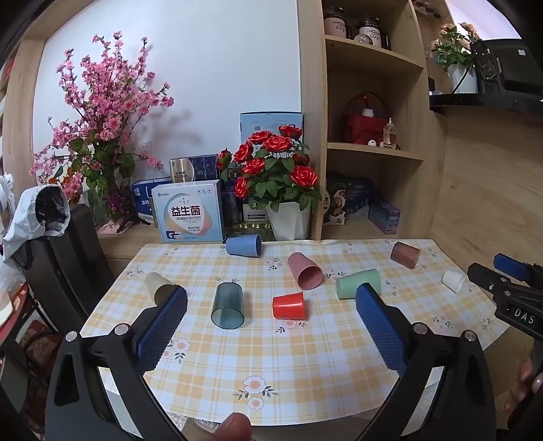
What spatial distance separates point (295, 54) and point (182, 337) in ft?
3.723

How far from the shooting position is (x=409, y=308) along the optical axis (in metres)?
0.414

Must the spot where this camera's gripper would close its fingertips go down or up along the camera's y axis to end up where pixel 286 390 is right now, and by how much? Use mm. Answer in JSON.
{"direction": "down", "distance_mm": 245}

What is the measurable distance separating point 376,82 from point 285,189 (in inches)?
30.70

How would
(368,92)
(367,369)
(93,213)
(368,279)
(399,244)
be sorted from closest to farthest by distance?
(367,369), (368,279), (399,244), (368,92), (93,213)

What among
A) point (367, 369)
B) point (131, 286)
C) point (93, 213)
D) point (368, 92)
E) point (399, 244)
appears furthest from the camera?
point (93, 213)

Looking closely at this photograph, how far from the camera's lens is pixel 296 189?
1.999 feet

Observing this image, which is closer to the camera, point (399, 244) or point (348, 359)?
point (348, 359)

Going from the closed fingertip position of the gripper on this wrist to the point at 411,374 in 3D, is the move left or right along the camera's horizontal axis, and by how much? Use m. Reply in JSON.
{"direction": "right", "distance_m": 0.047}

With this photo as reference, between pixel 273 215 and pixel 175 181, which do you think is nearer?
pixel 273 215

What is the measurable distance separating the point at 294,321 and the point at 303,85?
2.885 feet

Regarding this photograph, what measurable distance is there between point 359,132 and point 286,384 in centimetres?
88.1

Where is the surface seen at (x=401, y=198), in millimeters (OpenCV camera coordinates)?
(573, -116, 774)

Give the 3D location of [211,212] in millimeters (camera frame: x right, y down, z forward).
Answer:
(-219, -49, 762)

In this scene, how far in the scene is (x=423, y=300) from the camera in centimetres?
42.9

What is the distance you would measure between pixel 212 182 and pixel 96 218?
0.910 meters

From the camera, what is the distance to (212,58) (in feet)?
2.396

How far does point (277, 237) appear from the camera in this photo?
76.9cm

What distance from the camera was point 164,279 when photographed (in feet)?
1.504

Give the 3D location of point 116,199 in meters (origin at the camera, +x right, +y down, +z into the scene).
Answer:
(-0.804, -0.137, 0.871)

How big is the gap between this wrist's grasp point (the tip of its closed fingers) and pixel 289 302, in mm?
306

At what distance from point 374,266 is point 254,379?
485 mm

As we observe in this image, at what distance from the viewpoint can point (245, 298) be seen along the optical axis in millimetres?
492

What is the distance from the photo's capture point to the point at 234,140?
912 mm

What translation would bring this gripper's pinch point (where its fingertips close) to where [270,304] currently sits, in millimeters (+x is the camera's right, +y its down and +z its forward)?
(2, 152, 341)

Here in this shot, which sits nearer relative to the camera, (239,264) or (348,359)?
(348,359)

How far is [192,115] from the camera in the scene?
855 millimetres
